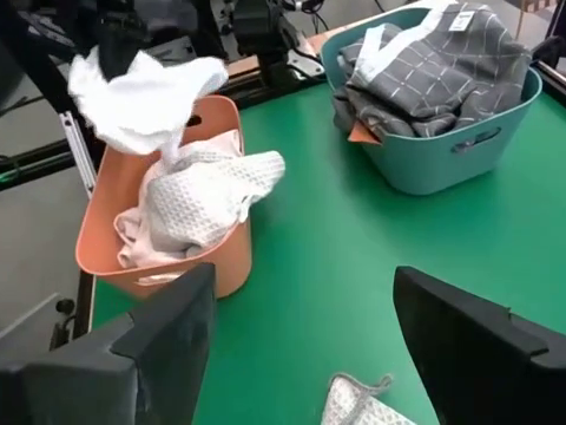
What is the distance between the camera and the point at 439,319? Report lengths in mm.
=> 84 millimeters
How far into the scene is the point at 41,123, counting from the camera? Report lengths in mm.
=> 2562 millimeters
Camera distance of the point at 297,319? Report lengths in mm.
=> 440 millimeters
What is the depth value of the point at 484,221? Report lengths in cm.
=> 47 centimeters
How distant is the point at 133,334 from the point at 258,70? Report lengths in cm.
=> 78 centimeters
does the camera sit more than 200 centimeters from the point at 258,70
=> no
